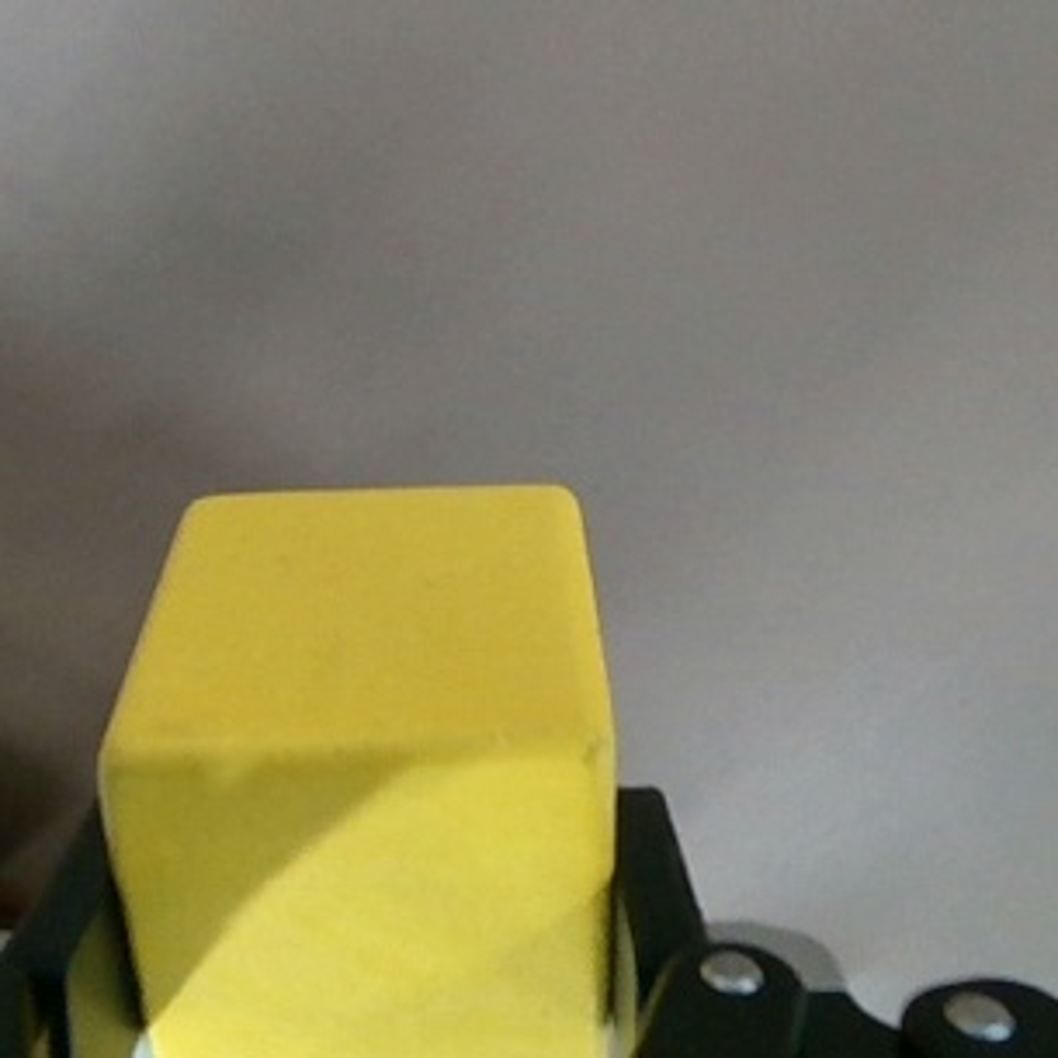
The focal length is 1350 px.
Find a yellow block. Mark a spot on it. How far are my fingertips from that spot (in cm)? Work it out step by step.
Where the fingertips would meet: pixel (377, 855), depth ≈ 16.4 cm
Yellow block: pixel (362, 726), depth ≈ 12.9 cm
Forward = object depth − fingertip depth = 12.9 − 16.4 = -3.5 cm
Right of the fingertips ≈ 0.1 cm
Down from the fingertips ≈ -2.5 cm
Straight-line distance = √(forward² + right² + down²) = √((-3.5)² + 0.1² + (-2.5)²) = 4.3 cm
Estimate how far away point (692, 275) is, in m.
0.385
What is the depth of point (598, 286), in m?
0.387
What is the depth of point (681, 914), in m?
0.128
